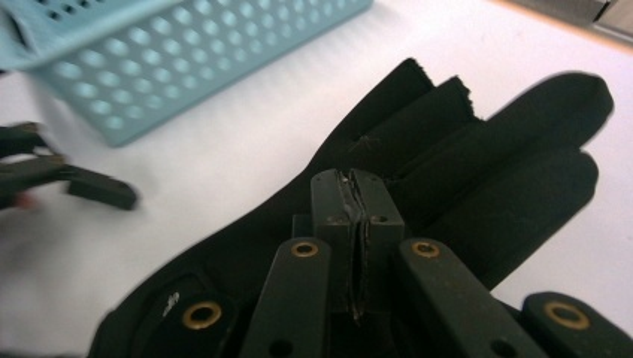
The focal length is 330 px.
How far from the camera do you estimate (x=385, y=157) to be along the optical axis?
0.146 meters

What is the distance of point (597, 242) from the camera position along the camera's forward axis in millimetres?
178

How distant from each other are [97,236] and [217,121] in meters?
0.112

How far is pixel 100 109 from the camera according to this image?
21.5cm

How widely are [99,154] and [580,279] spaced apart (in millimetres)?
318

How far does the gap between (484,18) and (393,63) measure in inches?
4.06

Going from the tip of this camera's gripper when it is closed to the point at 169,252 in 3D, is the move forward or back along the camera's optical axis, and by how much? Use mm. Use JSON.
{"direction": "forward", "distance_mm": 84}

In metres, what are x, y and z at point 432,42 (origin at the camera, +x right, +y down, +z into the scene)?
(0.101, -0.118, 0.279)

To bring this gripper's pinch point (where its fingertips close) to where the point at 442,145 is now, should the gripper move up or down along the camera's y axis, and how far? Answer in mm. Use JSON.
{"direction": "up", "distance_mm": 21}

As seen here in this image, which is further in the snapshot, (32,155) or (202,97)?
(202,97)

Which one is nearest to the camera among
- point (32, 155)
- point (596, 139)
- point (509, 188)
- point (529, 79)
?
point (509, 188)

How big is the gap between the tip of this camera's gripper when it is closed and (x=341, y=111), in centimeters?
14.6

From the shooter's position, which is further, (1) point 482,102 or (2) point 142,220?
(1) point 482,102

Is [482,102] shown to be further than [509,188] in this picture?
Yes

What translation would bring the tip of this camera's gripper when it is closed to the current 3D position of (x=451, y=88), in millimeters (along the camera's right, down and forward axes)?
(53, -48, 35)

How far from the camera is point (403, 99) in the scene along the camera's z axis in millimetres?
159

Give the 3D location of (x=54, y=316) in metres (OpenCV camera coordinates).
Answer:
(-0.147, 0.078, 0.182)

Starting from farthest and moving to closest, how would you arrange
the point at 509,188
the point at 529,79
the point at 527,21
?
the point at 527,21
the point at 529,79
the point at 509,188

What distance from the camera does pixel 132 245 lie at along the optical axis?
0.201m

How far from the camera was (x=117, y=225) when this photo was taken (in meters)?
0.209

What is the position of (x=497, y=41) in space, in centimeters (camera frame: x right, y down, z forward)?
(15.5, -11.7, 27.4)

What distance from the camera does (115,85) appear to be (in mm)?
212

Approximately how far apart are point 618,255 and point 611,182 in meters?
0.049

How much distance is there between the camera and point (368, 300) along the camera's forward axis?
77mm

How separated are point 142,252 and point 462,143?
188 millimetres

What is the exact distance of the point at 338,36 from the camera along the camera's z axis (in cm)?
29.3

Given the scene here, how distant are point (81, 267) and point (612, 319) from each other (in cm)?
29.0
